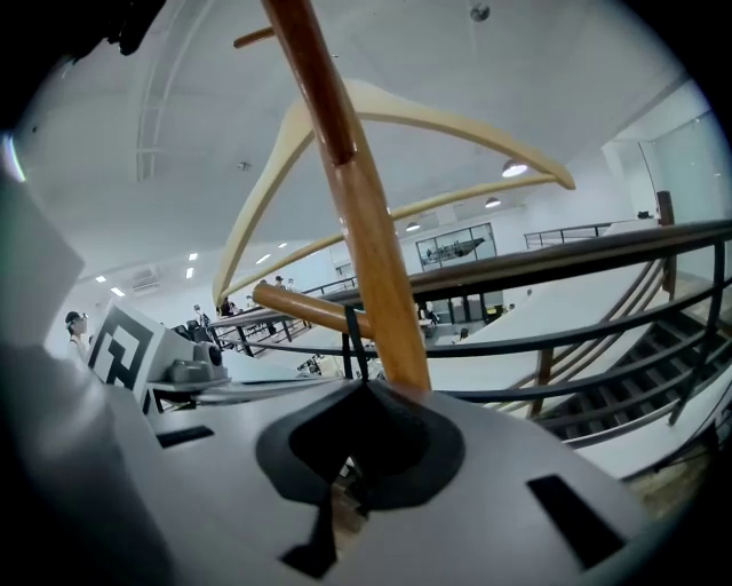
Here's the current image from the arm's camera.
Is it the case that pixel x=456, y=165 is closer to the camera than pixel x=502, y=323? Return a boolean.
False
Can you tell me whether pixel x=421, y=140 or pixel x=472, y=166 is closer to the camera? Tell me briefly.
It's pixel x=421, y=140.
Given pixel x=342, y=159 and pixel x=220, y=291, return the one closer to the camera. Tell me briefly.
Going with pixel x=342, y=159.
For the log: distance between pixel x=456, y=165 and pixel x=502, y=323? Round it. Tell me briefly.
Straight line: 4.1 m.
